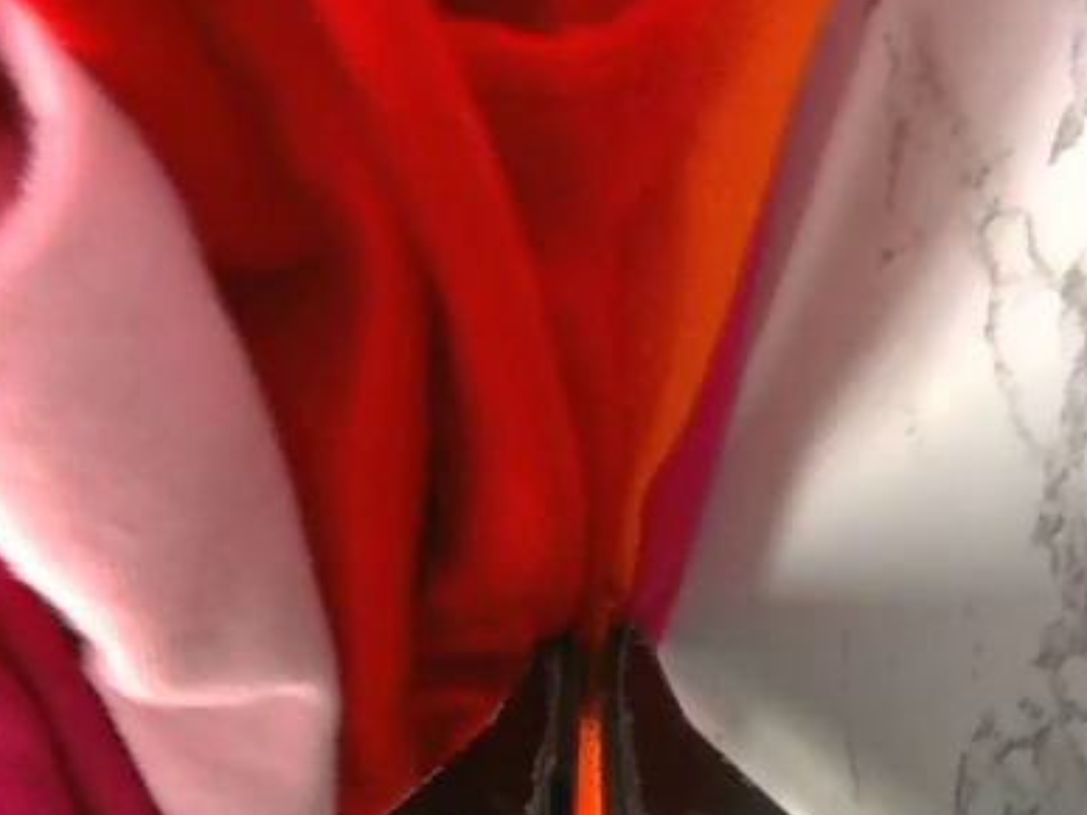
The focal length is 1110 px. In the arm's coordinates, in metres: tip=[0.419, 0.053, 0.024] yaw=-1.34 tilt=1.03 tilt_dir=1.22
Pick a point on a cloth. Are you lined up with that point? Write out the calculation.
Cloth: pixel (405, 66)
Going straight down, the gripper lands at: (593, 659)
Gap right in the image ≈ 0.016 m (measured parallel to the ground, though from here the point appears left of the landing spot)
Gap up in the image ≈ 0.074 m
Image right, in the arm's axes = (cos(yaw), sin(yaw)) = (cos(-1.34), sin(-1.34)) = (0.229, -0.973)
Image up, in the arm's axes = (-sin(yaw), cos(yaw)) = (0.973, 0.229)
Move = gap right × image right + gap up × image up = 0.016 × (0.229, -0.973) + 0.074 × (0.973, 0.229) = (0.076, 0.001) m
Goal = tip + move = (0.419, 0.053) + (0.076, 0.001) = (0.495, 0.054) m
Length of the move = √(0.076² + 0.001²) = 0.076 m
Lined up (within 0.02 m)? 0.076 ≥ 0.02, so no
